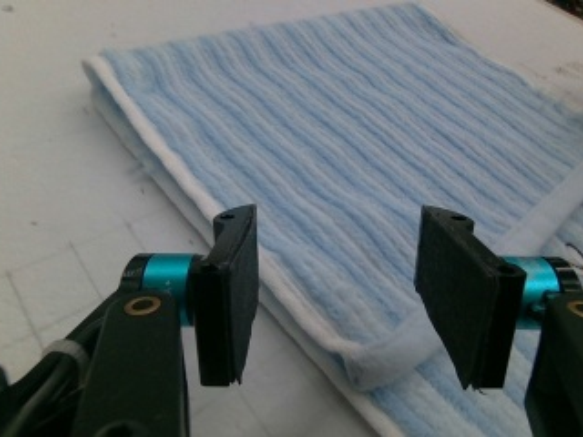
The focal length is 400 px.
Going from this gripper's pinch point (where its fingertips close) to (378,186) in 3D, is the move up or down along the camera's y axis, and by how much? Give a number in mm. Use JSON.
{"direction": "up", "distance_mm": 23}

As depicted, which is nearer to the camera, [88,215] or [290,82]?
[88,215]

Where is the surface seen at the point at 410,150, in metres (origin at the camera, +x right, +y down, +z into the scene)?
(0.066, -0.037, 0.215)

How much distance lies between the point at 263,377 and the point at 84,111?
146mm

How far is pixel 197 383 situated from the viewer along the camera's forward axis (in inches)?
4.67

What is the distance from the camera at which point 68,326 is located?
0.123 metres

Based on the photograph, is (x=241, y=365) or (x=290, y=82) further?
(x=290, y=82)

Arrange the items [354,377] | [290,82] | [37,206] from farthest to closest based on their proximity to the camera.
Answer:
[290,82] > [37,206] > [354,377]

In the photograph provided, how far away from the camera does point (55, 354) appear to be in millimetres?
63

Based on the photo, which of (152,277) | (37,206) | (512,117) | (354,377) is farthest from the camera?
(512,117)

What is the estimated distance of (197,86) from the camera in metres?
0.215

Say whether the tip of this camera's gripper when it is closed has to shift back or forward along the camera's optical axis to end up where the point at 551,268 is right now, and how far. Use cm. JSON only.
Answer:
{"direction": "back", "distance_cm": 3.7}

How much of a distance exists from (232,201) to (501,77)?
0.250 metres

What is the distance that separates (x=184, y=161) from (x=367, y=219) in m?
0.085

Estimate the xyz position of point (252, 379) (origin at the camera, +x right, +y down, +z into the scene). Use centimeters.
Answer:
(-1.2, 5.0, 12.4)

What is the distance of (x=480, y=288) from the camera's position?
7.4cm

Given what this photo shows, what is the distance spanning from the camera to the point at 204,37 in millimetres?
242

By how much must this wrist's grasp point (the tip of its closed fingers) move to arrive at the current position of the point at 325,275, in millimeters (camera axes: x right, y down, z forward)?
(1, 15, 39)

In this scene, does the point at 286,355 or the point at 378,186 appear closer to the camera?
the point at 286,355

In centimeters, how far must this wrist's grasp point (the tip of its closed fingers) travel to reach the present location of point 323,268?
4.3

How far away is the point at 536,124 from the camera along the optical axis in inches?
10.29

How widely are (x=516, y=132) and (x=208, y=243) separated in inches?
8.31

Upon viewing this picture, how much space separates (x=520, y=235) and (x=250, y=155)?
13.4 centimetres

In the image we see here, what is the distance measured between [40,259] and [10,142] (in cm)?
6.2

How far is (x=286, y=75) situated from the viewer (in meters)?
0.239

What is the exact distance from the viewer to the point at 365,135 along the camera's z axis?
0.215 m

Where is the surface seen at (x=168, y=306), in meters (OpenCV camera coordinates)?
(-0.021, 0.015, 0.067)
